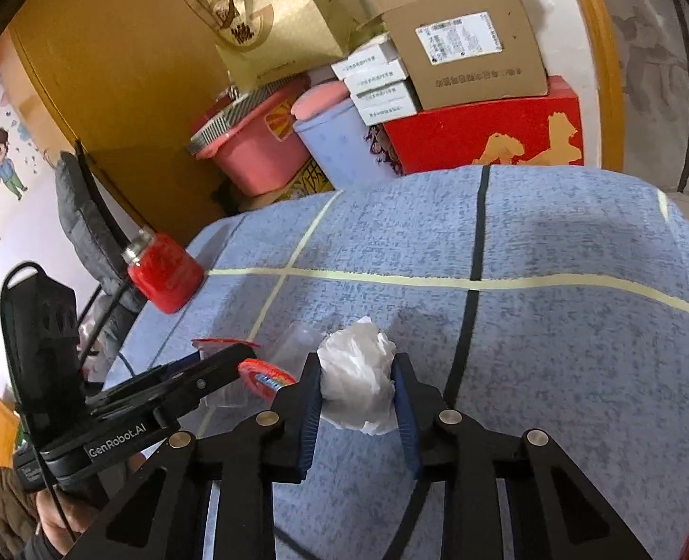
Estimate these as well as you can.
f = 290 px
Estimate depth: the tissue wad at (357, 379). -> That's 10.6 cm.
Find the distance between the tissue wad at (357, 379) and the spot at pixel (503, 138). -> About 53.7 cm.
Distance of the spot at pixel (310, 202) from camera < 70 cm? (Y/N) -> Y
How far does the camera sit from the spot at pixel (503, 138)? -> That's 44.1 cm.
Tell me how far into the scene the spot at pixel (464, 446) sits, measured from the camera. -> Approximately 6.2 cm.
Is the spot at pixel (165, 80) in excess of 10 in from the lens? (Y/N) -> Y
